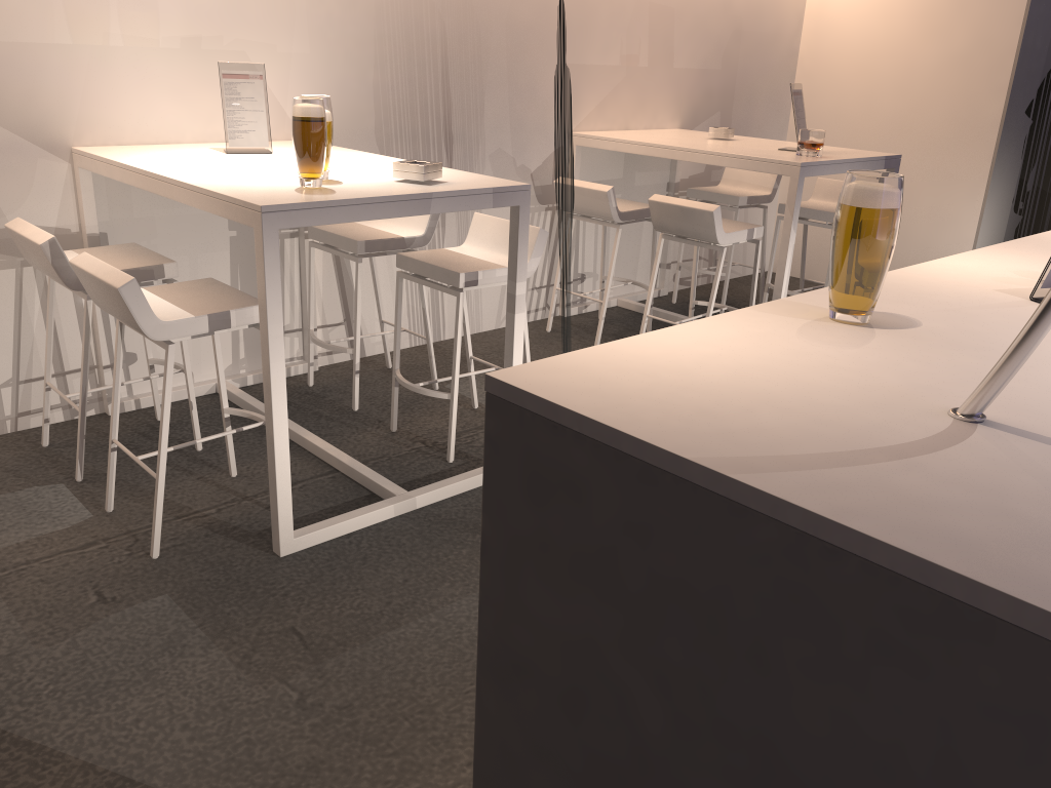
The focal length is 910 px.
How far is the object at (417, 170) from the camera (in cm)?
302.0
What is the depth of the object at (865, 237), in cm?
154.2
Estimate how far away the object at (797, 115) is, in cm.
473.9
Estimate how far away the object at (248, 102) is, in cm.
351.0
